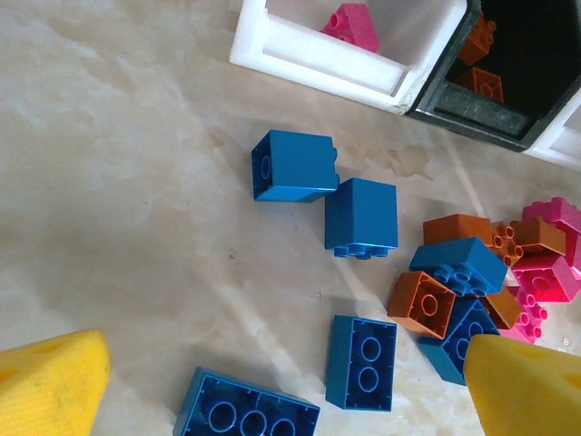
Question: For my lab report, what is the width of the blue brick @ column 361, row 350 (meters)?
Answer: 0.036m

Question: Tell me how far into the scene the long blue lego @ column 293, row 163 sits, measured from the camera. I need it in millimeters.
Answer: 190mm

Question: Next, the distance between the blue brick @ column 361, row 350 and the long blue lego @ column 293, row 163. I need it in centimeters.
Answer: 10.9cm

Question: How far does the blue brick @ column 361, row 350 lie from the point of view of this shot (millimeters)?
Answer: 197mm

